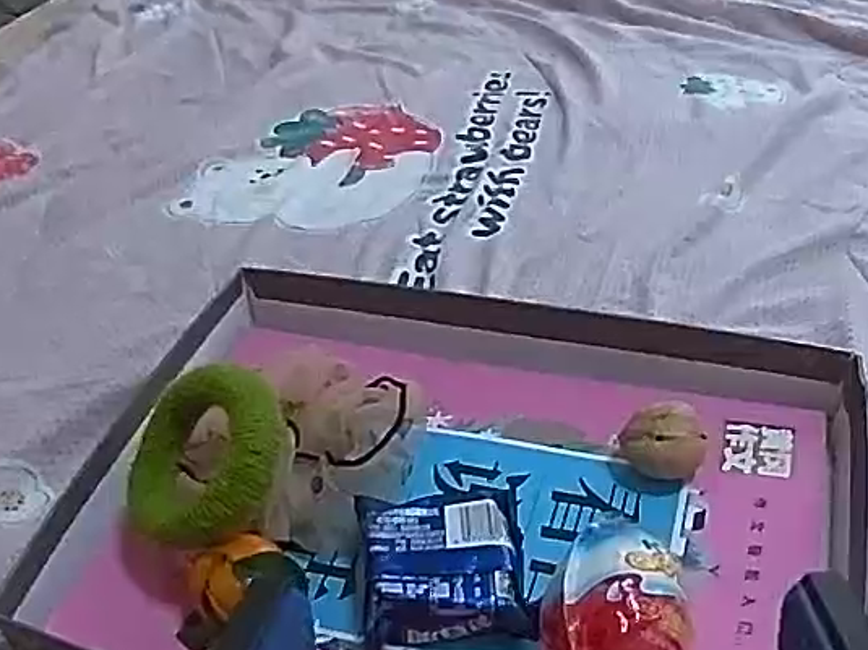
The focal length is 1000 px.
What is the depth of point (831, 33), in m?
0.781
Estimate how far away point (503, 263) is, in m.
0.536
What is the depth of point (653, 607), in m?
0.301
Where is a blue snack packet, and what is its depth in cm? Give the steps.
Location: (442, 555)
Edges: (359, 579), (519, 569)
Apparent size = √((519 - 359)² + (579 - 569)²) = 160 px
Real size ≈ 5.6 cm
Distance = focal length · real size / apparent size = 1000 · 5.6 / 160 = 35.0 cm
